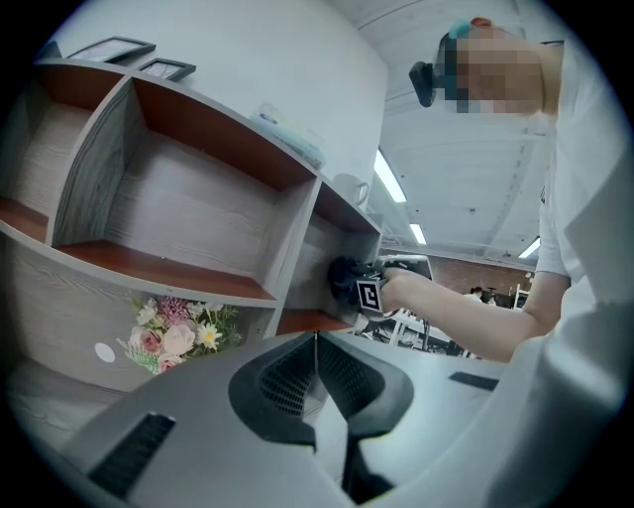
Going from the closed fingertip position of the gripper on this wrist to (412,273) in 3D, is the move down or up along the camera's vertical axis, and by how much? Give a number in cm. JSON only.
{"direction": "up", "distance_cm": 2.3}

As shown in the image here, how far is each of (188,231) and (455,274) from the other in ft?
16.877

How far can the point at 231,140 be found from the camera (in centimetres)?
16.8

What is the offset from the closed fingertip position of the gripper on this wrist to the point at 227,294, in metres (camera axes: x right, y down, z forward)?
(-0.119, -0.005, 0.058)

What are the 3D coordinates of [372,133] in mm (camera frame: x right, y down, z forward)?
(259, -563, 553)

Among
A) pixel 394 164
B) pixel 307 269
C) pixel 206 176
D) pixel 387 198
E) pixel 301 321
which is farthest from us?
pixel 387 198

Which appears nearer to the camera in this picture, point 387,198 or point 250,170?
point 250,170

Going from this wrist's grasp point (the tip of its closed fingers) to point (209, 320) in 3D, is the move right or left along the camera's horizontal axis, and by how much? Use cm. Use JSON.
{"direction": "left", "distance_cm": 17.0}

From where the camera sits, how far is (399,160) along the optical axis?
1.775 m

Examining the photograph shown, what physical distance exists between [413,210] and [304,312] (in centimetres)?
340.4

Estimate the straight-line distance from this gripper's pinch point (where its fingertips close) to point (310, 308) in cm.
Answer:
34.4

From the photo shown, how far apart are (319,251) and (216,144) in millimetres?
346

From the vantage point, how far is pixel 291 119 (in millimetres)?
186

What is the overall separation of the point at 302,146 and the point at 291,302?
0.353 meters

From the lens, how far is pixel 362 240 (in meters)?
0.433

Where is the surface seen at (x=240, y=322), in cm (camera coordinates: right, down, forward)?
(-13.7, 12.1, 23.7)

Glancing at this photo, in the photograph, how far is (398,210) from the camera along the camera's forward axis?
3043 millimetres

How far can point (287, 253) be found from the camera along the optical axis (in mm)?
228

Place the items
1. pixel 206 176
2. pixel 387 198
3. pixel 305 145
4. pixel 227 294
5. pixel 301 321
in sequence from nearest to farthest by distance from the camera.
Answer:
pixel 227 294 < pixel 305 145 < pixel 206 176 < pixel 301 321 < pixel 387 198

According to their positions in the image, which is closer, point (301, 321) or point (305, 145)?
point (305, 145)

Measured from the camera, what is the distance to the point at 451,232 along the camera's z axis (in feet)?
9.429

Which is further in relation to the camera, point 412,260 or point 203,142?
point 412,260

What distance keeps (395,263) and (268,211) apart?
282 millimetres

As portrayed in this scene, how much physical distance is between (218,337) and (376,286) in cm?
24.2

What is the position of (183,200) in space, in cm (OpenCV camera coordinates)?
(-23.2, -9.5, 20.2)

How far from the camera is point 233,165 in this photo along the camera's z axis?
0.238 metres

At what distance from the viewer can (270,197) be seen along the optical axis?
0.307 metres
